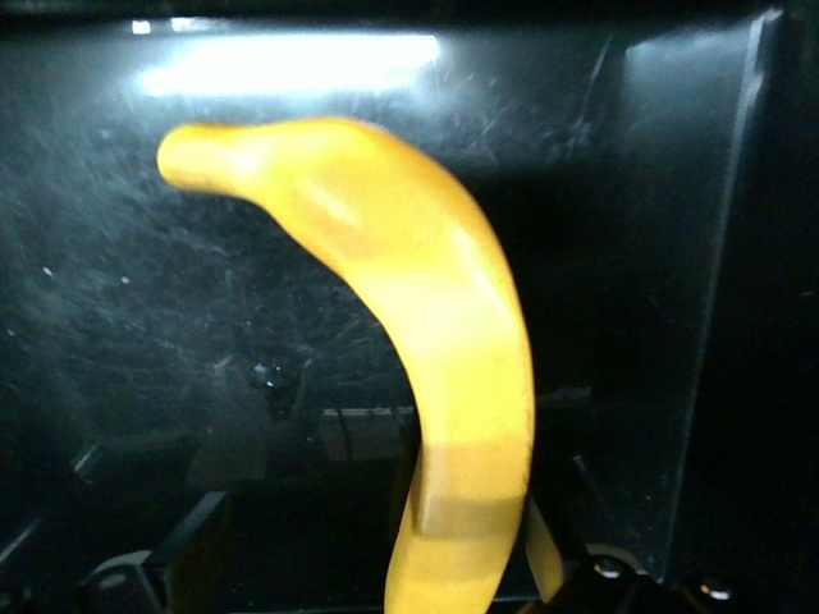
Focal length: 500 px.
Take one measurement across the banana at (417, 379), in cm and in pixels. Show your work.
True size ≈ 13.9 cm
Endpoints: (286, 122), (509, 559)
Apparent size = sqrt((509 - 286)^2 + (559 - 122)^2) = 491 px
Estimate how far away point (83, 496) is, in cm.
18.0
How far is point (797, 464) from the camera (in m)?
0.135
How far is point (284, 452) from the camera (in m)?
0.176
